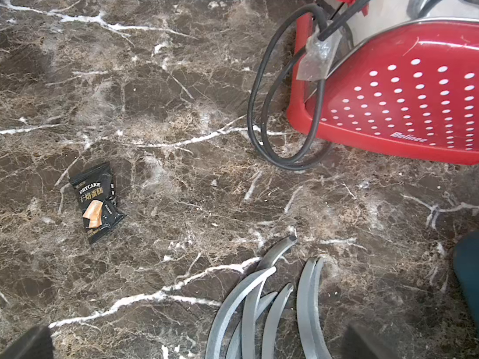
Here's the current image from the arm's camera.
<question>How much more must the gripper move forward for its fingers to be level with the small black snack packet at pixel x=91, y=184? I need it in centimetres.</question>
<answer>Approximately 24.5 centimetres</answer>
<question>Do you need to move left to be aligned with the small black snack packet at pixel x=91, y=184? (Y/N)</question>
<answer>Y</answer>
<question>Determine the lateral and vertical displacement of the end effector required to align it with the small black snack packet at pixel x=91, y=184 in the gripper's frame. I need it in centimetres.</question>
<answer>12.6 centimetres to the left; 7.9 centimetres down</answer>
